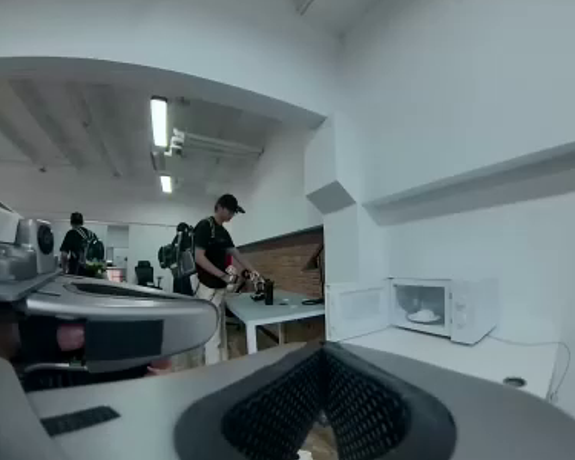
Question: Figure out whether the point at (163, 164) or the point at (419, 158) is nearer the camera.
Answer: the point at (419, 158)

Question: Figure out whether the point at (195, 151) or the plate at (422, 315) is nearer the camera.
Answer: the plate at (422, 315)

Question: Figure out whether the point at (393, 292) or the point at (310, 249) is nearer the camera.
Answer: the point at (393, 292)

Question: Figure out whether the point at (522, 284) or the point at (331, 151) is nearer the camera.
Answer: the point at (522, 284)

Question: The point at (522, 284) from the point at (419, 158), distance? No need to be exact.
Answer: 3 feet

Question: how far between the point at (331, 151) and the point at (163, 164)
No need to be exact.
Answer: 13 feet

